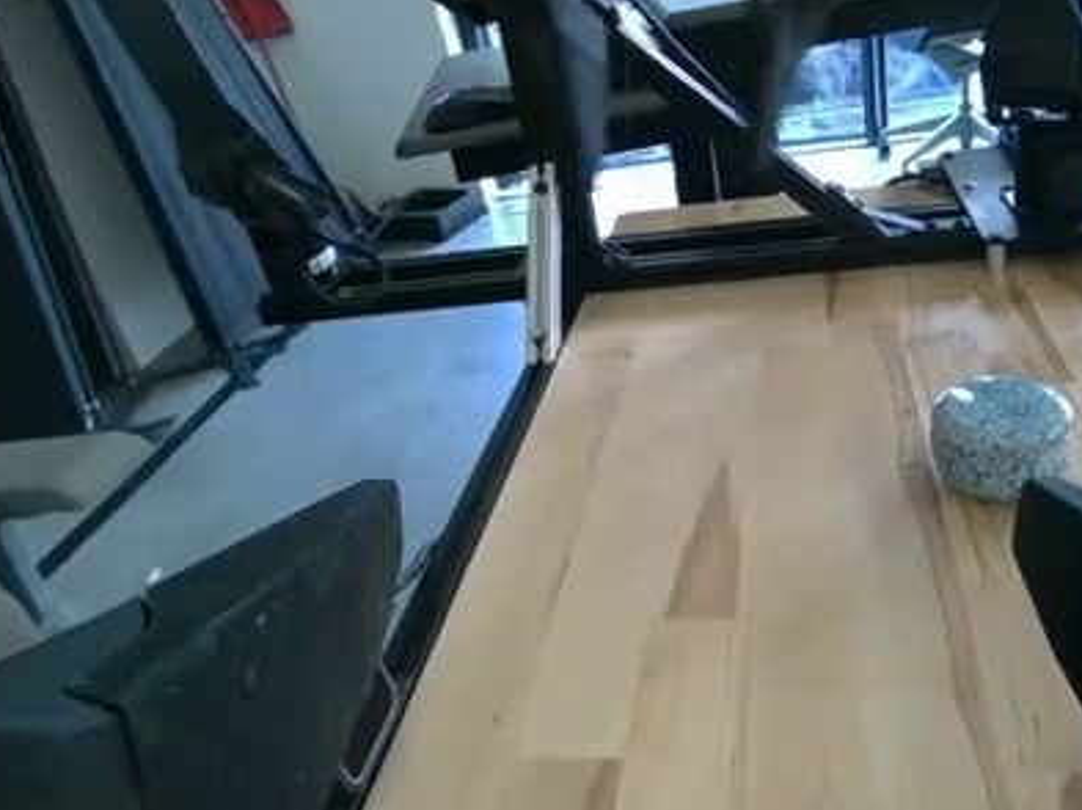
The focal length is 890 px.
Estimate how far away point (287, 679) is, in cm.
7.8
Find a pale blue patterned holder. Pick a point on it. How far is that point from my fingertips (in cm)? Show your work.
Where the fingertips would meet: at (729, 514), depth ≈ 10.9 cm
Pale blue patterned holder: at (1000, 414), depth ≈ 40.8 cm
Forward = object depth - fingertip depth = 40.8 - 10.9 = 29.9 cm
Right of the fingertips ≈ 15.3 cm
Down from the fingertips ≈ 0.5 cm
Distance = sqrt(forward^2 + right^2 + down^2) = sqrt(29.9^2 + 15.3^2 + 0.5^2) = 33.6 cm
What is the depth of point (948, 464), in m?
0.42
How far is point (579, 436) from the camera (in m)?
0.53
